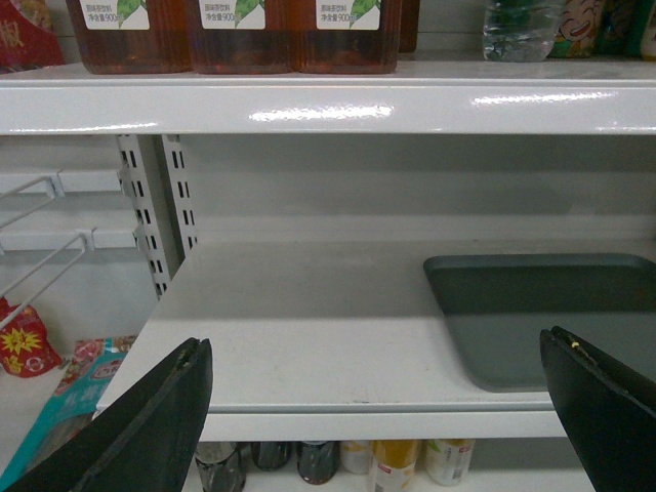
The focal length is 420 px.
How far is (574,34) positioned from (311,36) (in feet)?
1.12

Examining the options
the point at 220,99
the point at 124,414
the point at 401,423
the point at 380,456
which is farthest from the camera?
the point at 380,456

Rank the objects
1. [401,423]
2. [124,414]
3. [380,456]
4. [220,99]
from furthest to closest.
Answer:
[380,456] > [401,423] > [220,99] > [124,414]

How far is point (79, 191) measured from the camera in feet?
1.99

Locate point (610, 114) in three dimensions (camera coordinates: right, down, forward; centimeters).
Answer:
(15.1, -7.7, 22.9)

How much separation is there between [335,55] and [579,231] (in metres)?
0.60

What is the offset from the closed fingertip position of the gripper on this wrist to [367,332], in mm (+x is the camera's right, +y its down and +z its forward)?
(24, 71, 387)

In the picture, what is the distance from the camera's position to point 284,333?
0.49m

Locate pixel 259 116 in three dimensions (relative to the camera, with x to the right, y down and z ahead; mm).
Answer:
(-44, -76, 230)

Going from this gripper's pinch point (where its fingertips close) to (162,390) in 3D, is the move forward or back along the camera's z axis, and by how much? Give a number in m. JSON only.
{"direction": "back", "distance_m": 0.022}

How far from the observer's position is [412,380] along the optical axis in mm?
421

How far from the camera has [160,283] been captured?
2.357 feet

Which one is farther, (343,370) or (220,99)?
(343,370)

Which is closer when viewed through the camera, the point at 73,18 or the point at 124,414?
the point at 124,414

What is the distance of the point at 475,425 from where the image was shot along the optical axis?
0.39 m

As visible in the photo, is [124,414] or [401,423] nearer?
[124,414]

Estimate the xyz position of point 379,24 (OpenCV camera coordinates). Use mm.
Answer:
(24, -135, 242)

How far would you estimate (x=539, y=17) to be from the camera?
1.221 ft

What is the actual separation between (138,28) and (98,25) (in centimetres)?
2.3

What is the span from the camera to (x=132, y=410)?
0.07 m

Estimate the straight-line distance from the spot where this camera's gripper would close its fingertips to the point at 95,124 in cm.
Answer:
21.3

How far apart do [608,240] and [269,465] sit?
66.0cm

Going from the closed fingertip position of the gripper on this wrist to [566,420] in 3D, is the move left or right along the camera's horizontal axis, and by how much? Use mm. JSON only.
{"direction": "right", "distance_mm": 42}

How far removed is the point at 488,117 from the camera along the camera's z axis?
231mm

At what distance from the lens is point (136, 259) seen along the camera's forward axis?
69.0cm

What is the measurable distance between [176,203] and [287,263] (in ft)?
0.66

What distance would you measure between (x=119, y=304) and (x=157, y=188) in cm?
23.3
